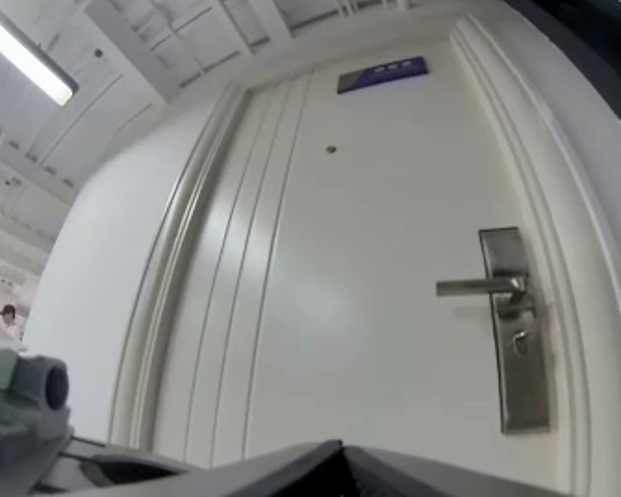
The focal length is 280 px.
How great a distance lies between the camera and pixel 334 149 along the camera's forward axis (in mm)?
725

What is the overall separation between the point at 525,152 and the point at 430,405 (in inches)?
19.51

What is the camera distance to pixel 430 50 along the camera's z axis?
847 millimetres

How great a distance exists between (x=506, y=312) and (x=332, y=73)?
1.001m

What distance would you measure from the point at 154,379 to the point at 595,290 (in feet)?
2.817

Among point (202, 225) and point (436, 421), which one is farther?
point (202, 225)

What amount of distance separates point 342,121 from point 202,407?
79.5cm

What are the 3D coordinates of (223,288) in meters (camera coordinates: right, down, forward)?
(-0.200, 0.087, 0.629)

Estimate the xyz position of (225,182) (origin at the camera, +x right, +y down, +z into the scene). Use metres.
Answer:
(-0.260, -0.204, 0.859)

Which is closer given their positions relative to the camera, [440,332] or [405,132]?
[440,332]

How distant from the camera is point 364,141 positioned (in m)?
0.696

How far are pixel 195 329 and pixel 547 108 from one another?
911mm

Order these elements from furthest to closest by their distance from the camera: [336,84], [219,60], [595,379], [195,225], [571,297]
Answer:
1. [219,60]
2. [336,84]
3. [195,225]
4. [571,297]
5. [595,379]

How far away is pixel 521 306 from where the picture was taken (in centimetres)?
34.2

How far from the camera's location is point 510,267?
38.3 centimetres

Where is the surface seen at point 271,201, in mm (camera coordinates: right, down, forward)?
(-98, -120, 715)

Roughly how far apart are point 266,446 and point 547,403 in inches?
17.70

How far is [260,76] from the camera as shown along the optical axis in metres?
1.175

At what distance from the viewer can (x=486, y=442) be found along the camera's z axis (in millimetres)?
278

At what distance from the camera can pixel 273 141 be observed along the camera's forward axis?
868mm

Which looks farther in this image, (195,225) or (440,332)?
(195,225)

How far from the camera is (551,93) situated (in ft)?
1.647

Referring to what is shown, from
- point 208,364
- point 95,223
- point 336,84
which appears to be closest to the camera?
point 208,364
